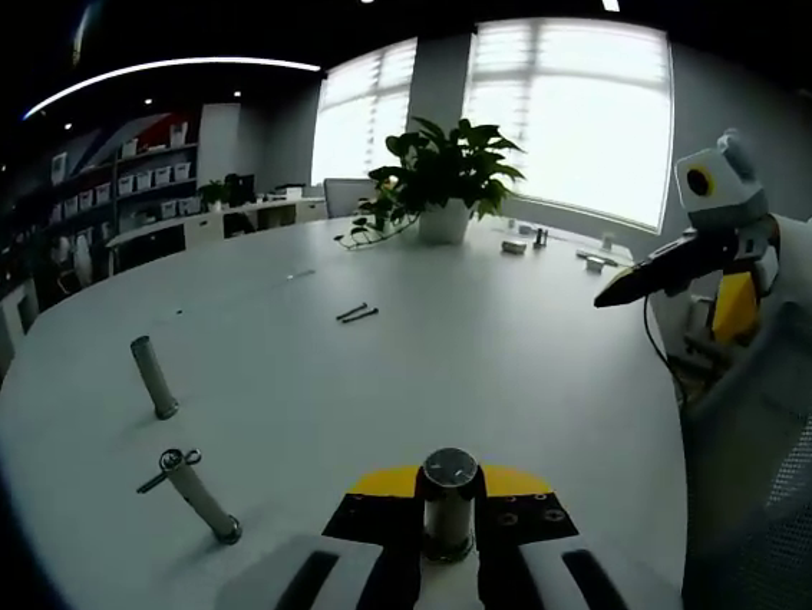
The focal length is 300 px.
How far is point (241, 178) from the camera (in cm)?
266.3
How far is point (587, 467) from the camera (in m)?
0.178
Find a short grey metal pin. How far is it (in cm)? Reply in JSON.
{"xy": [449, 501], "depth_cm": 9.8}
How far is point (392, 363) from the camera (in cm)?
27.2
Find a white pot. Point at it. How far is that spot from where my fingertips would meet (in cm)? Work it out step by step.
Where the fingertips would meet: pixel (452, 474), depth ≈ 11.6 cm
White pot: pixel (444, 221), depth ≈ 76.4 cm
Ahead = object depth - fingertip depth = 76.4 - 11.6 = 64.8 cm
Right of the fingertips ≈ -0.4 cm
Down from the fingertips ≈ -35.0 cm
Distance = √(ahead² + right² + down²) = √(64.8² + (-0.4)² + (-35.0)²) = 73.6 cm
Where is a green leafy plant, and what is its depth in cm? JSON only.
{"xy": [446, 157], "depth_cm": 71.0}
